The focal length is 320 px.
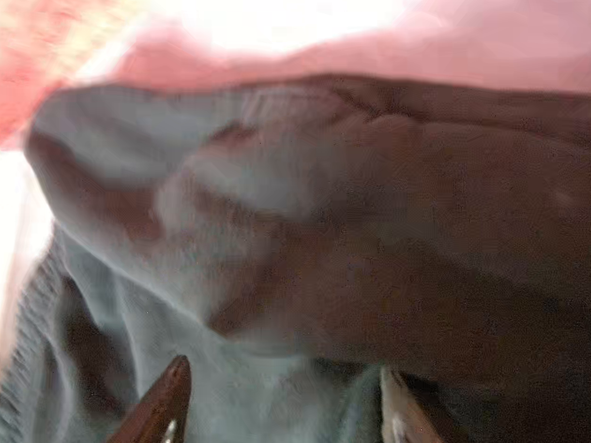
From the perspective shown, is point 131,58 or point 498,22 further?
point 131,58

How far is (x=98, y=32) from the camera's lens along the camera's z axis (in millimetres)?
252

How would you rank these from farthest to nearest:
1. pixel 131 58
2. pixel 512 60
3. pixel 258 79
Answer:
pixel 131 58 → pixel 258 79 → pixel 512 60

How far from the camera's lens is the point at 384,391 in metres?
0.096

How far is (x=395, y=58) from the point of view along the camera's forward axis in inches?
4.10

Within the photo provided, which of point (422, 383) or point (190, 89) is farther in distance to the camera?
point (190, 89)

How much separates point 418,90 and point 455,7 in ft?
0.080

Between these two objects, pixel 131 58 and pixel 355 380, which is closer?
pixel 355 380

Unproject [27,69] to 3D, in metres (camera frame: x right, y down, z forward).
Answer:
(-0.274, -0.145, 0.300)

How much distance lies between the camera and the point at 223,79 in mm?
154

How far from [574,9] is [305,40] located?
3.28 inches

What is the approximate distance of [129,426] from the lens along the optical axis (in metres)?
0.069

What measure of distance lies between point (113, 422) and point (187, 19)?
22.7cm

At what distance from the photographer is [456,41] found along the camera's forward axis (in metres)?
0.094

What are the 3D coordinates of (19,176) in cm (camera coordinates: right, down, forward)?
(-31.0, -4.8, 33.8)

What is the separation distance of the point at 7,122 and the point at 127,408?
44.5cm

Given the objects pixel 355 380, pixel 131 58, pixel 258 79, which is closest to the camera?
pixel 355 380

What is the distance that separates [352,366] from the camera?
0.363 feet

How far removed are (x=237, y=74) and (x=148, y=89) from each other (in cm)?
7.5

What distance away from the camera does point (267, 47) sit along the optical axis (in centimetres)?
13.7

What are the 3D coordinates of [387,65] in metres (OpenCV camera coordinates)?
(0.031, -0.050, 0.106)

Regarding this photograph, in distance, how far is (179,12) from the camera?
0.180 m

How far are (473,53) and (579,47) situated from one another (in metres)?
0.023
